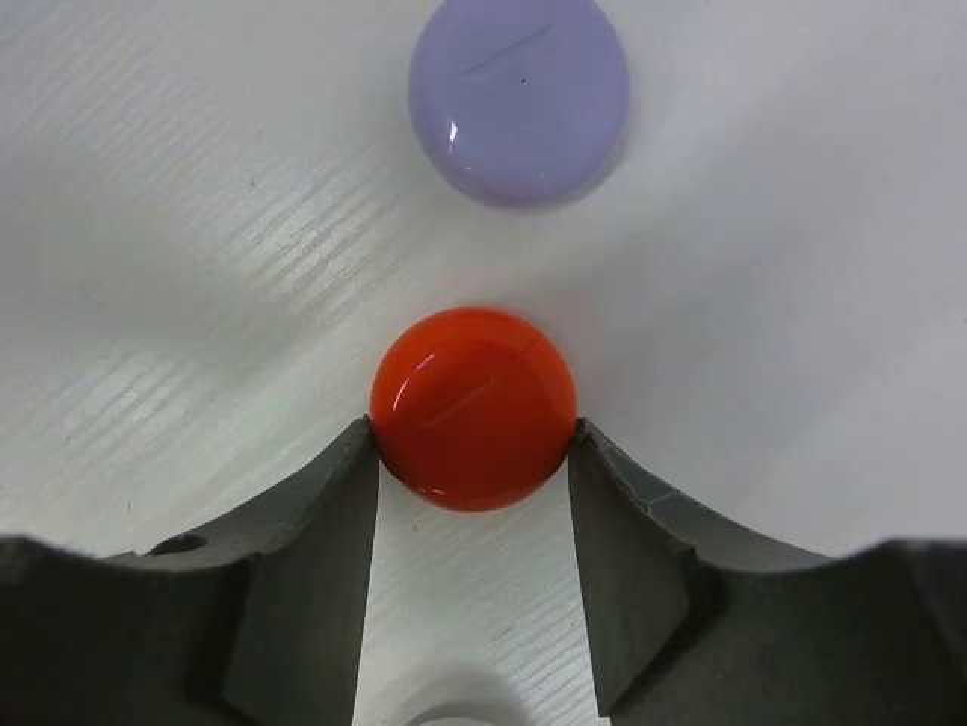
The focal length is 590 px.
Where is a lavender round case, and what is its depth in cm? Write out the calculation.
Position in the image: (519, 93)
Opposite edges: (408, 103), (629, 103)
Apparent size = 629 - 408 = 221 px
Actual size: about 4.8 cm
Distance = focal length * actual size / apparent size = 590 * 4.8 / 221 = 12.8 cm
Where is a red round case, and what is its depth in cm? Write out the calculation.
Position in the image: (472, 404)
Opposite edges: (441, 312), (506, 506)
Apparent size = sqrt((506 - 441)^2 + (506 - 312)^2) = 205 px
Actual size: about 4.7 cm
Distance = focal length * actual size / apparent size = 590 * 4.7 / 205 = 13.5 cm
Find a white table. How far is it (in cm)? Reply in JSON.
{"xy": [786, 301], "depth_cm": 15.1}
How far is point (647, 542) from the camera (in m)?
0.077
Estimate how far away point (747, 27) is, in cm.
14.1
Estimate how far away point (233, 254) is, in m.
0.144
